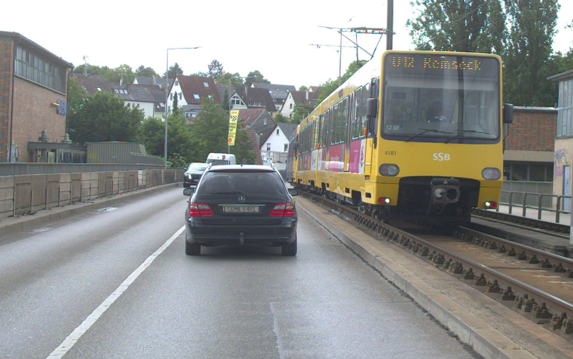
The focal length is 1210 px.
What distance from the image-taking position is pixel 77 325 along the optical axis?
11460 mm

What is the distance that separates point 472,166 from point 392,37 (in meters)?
15.9

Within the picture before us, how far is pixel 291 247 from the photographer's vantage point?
18.6 m

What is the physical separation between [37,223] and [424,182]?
326 inches

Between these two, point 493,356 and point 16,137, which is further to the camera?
point 16,137

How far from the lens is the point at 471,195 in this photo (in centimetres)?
2575

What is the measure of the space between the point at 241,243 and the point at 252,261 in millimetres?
1115

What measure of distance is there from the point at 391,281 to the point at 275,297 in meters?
2.37

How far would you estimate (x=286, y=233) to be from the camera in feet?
58.9

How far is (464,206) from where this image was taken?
83.8 ft

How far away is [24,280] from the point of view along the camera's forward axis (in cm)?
1538

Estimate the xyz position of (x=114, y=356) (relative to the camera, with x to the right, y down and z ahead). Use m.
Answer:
(-1.37, 1.40, 9.62)

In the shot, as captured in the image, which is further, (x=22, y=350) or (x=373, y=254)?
(x=373, y=254)

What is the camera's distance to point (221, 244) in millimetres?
17938

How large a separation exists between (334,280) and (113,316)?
14.8ft

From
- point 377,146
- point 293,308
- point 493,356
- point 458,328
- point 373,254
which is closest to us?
point 493,356

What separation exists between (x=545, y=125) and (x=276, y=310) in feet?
202

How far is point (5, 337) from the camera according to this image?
34.9ft

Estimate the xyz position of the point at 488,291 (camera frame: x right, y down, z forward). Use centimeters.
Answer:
(235, 130, 1409)

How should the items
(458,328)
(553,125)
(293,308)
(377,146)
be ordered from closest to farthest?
(458,328)
(293,308)
(377,146)
(553,125)

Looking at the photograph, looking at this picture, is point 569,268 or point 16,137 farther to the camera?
point 16,137

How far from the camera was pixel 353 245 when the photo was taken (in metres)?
22.6

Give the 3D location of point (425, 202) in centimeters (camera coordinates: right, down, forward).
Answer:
(283, 47, 2455)
